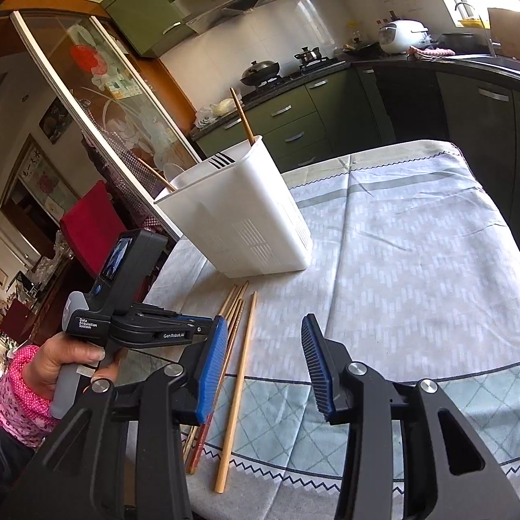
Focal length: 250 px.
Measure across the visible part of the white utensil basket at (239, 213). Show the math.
Actual span ≈ 16.6 cm
Opposite edges: (203, 161), (263, 273)
Span in pixels = √((263 − 203)² + (273 − 161)²) = 127 px
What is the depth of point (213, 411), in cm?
23.0
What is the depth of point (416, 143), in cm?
36.3
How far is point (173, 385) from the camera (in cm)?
7.3
